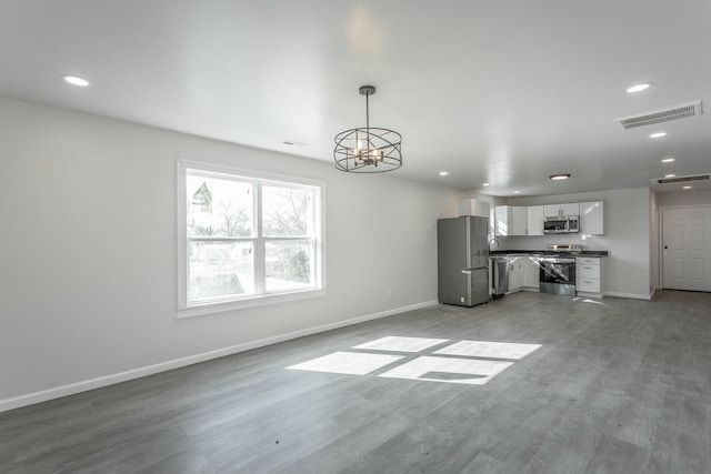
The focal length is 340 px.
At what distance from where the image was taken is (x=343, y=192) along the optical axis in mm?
5297

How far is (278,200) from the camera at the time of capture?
464cm

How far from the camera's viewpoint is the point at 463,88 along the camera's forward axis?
2600 millimetres

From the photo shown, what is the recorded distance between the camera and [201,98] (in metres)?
2.79

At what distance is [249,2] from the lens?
1.66 m

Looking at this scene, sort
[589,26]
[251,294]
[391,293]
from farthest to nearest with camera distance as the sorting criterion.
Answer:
[391,293] > [251,294] > [589,26]

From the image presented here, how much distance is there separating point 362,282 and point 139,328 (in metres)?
3.14

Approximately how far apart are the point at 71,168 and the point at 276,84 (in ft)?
6.87

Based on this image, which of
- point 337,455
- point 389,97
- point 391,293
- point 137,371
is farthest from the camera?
point 391,293

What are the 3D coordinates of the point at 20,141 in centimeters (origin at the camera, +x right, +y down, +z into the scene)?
(-278, -79, 283)

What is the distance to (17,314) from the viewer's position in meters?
2.80

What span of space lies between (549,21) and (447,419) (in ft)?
8.74

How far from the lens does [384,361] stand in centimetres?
379

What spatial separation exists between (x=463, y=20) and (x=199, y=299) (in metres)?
3.64

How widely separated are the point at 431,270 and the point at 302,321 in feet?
10.5

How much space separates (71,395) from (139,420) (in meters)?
0.94

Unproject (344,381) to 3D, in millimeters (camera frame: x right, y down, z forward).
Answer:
(-101, 1381, 3258)

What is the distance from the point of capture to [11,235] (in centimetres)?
279

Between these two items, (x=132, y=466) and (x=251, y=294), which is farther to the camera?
(x=251, y=294)

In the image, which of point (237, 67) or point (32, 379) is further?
point (32, 379)

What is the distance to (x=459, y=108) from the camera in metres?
3.00

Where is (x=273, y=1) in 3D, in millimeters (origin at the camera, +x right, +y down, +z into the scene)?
(-396, -1141, 1650)

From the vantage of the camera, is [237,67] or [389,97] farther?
[389,97]
